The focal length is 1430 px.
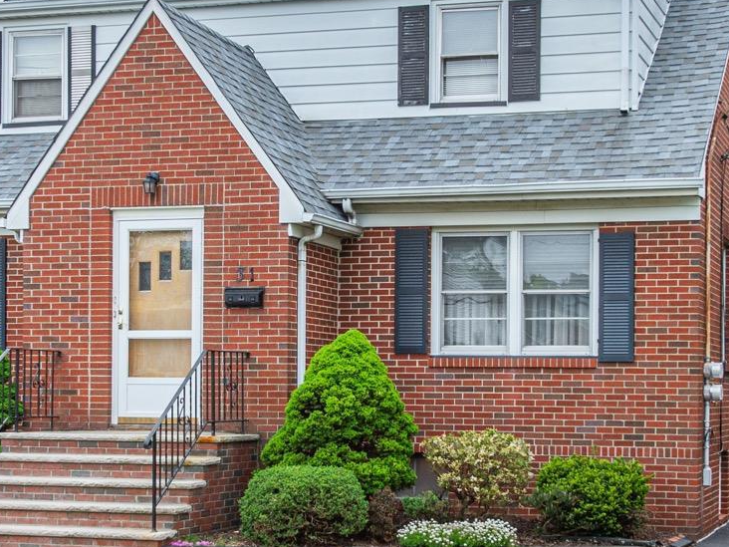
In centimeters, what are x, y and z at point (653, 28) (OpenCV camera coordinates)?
(334, -283, 1656)

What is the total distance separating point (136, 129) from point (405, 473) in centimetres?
460

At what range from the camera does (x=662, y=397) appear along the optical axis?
14.3 meters

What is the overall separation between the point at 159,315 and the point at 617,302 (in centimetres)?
474

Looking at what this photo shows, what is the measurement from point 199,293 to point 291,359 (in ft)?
3.96

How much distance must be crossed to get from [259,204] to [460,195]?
208cm

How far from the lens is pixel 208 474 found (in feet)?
44.4

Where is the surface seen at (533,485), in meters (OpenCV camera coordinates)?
(1.64, 2.07, 14.01)

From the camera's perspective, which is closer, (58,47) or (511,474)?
(511,474)

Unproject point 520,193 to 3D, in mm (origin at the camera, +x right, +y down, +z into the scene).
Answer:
(1579, -809, 14522)

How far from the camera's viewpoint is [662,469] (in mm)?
14180

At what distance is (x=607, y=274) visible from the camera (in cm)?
1450

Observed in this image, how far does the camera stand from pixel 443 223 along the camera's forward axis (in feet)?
49.6

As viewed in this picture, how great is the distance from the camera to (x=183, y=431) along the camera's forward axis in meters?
13.9

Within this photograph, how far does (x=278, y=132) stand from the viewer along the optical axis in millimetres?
15521

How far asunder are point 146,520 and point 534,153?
5579 mm

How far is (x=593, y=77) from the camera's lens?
15.7 meters

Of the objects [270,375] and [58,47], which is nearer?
[270,375]

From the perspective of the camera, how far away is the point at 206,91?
1479 cm

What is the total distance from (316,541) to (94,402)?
137 inches
